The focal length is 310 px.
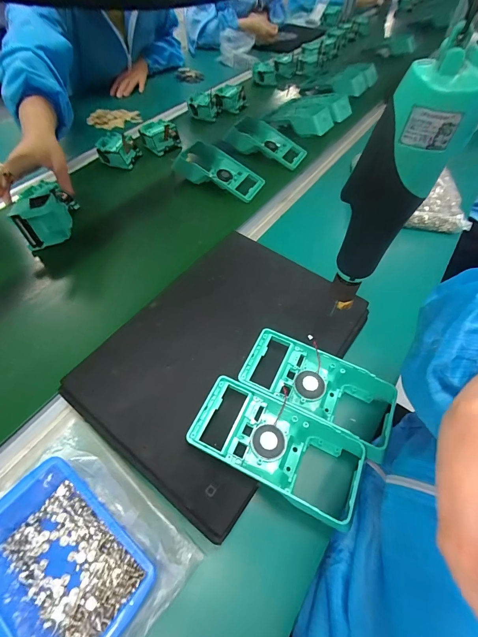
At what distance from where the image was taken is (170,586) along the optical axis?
27.6 centimetres

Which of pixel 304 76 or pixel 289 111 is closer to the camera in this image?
pixel 289 111

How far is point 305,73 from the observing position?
1004 mm

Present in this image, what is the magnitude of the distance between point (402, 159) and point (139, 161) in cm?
68.1

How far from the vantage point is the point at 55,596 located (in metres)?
0.271

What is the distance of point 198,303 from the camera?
17.30 inches

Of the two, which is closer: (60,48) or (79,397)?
(79,397)

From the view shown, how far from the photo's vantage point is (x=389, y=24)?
5.710 ft

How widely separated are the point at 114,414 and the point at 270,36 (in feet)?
4.518

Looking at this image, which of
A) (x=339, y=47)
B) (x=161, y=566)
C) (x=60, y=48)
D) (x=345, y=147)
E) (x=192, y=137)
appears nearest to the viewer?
(x=161, y=566)

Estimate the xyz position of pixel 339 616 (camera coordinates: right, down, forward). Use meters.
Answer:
(0.091, 0.269, 0.278)

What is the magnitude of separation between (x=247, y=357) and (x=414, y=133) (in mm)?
281

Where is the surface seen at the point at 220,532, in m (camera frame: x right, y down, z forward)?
(-0.018, 0.203, 0.292)

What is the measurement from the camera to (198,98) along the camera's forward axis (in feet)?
2.802

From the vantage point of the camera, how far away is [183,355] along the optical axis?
0.388 metres

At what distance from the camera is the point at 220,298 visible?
44.7cm

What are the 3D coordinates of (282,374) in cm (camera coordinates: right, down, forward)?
(5.1, 6.5, 36.1)

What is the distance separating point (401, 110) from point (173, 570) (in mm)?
385

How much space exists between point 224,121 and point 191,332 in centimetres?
67.9

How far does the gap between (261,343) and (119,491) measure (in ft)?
0.733

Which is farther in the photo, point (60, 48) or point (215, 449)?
point (60, 48)

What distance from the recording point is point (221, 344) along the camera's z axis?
401mm

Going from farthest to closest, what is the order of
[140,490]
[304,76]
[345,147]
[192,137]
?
1. [304,76]
2. [192,137]
3. [345,147]
4. [140,490]
